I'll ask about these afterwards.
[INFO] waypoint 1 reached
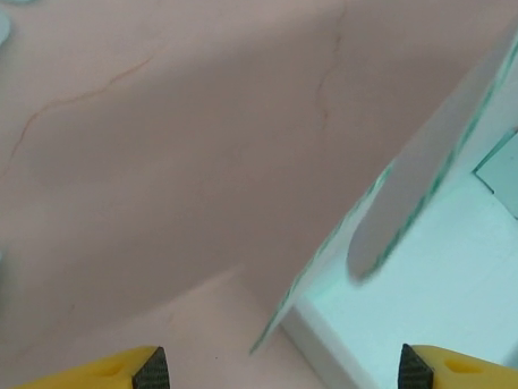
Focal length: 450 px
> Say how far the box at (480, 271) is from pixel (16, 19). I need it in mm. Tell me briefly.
About 294 millimetres.
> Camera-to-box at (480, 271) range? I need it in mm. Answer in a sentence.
It's about 228 millimetres away.
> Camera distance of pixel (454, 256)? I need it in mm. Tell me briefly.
Roughly 230 millimetres.
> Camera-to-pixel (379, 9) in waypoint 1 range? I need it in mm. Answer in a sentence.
That's 310 millimetres.
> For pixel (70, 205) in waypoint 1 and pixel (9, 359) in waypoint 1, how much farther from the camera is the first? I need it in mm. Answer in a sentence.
Pixel (70, 205) in waypoint 1 is 33 millimetres farther back.
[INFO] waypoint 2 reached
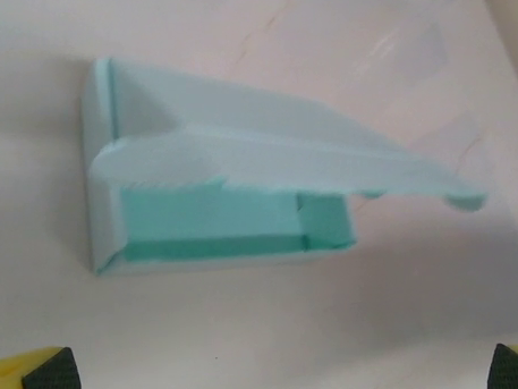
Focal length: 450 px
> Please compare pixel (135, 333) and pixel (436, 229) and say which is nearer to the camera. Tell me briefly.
Pixel (135, 333), by the look of it.
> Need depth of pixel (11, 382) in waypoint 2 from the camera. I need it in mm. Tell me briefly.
Close to 76 millimetres.
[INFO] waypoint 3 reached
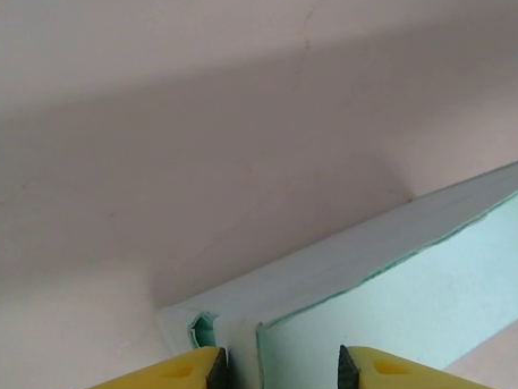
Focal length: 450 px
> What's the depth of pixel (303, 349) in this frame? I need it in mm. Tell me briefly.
Roughly 106 millimetres from the viewpoint.
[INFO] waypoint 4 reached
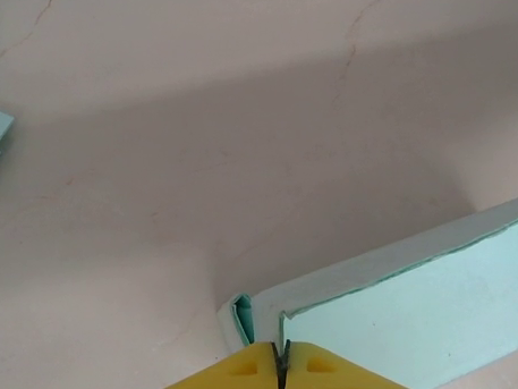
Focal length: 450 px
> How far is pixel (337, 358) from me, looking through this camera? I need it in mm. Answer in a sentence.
The depth is 82 millimetres.
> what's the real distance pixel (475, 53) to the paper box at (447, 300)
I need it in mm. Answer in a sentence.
I get 203 millimetres.
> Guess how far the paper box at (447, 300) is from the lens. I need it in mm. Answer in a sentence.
It's about 123 millimetres away.
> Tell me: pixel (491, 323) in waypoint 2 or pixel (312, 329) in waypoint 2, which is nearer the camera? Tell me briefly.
Going with pixel (312, 329) in waypoint 2.
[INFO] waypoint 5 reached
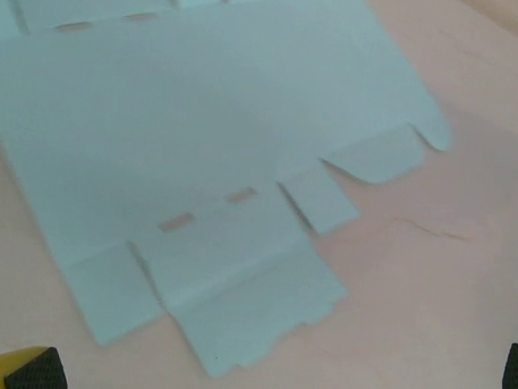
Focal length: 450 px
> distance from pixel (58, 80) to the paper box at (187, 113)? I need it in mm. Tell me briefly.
Approximately 78 millimetres.
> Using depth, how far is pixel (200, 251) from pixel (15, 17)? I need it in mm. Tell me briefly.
Best guess: 181 millimetres.
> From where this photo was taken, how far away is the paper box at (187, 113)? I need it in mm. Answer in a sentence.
The paper box at (187, 113) sits about 292 millimetres away.
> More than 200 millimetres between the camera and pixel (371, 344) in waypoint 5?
Yes
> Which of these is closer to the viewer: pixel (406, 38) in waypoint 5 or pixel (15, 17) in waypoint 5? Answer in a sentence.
It looks like pixel (15, 17) in waypoint 5 is nearer.
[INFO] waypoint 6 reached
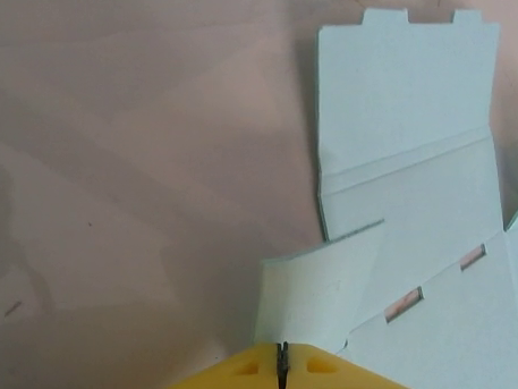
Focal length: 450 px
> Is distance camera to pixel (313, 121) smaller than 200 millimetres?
Yes
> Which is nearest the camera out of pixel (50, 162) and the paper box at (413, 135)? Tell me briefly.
Should be pixel (50, 162).
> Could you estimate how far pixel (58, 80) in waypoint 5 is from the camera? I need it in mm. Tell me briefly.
Depth: 269 millimetres.
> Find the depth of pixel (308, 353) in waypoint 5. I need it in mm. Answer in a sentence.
I'd say 255 millimetres.
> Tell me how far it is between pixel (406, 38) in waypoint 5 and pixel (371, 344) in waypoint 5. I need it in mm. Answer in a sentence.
They're about 281 millimetres apart.
